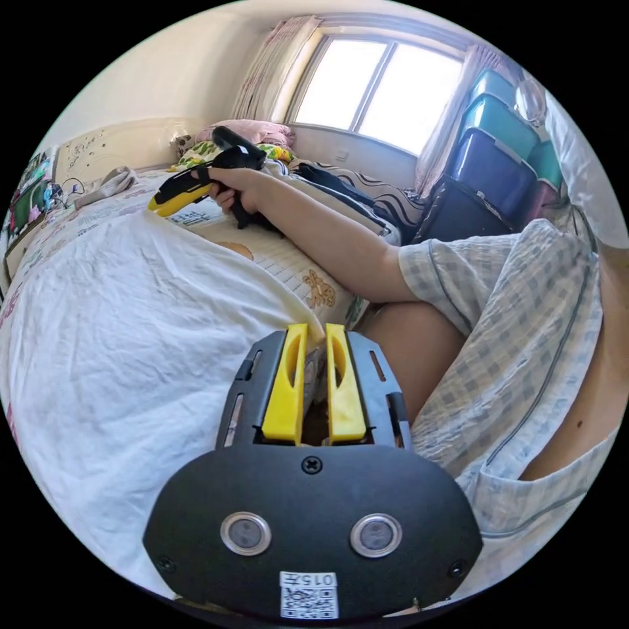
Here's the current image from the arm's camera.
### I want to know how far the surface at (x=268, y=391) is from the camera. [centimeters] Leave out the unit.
7.5

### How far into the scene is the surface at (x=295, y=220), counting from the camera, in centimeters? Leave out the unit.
22.6

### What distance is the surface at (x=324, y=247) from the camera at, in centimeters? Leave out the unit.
23.1

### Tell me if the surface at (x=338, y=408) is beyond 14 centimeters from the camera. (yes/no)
no

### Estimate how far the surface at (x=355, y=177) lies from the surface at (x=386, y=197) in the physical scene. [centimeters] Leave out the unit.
24.6

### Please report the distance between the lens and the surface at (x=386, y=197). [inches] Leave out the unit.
35.9

